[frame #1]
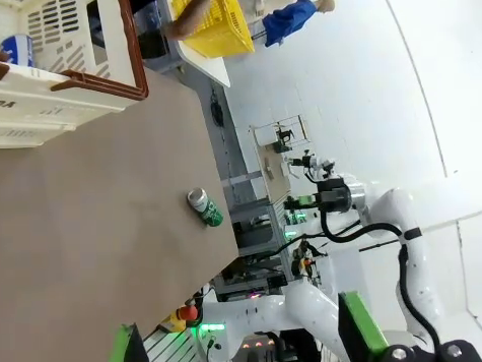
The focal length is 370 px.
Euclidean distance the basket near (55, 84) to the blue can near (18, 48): 20.9 cm
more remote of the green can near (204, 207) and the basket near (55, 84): the green can
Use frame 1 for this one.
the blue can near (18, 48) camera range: 42.8 cm
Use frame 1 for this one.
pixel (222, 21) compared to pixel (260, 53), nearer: pixel (222, 21)
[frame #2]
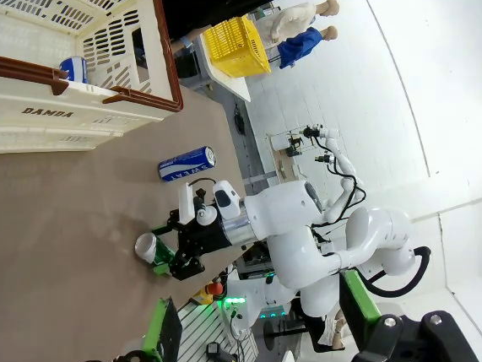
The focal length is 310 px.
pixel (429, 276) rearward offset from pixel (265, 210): 340.2 cm
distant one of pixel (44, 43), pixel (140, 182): pixel (140, 182)
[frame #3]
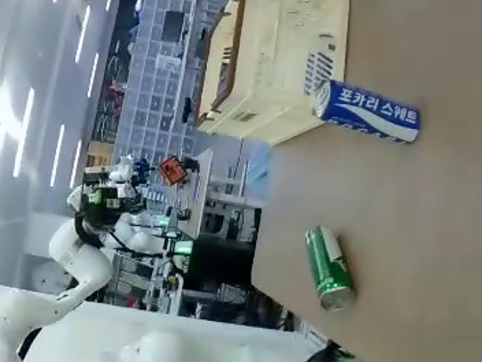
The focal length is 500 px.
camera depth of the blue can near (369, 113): 55.6 cm
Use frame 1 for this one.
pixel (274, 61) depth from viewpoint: 432.3 cm
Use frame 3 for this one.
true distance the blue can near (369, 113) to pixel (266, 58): 29.5 cm
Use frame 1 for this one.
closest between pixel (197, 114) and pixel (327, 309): pixel (327, 309)
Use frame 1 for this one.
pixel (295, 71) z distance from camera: 427.6 cm
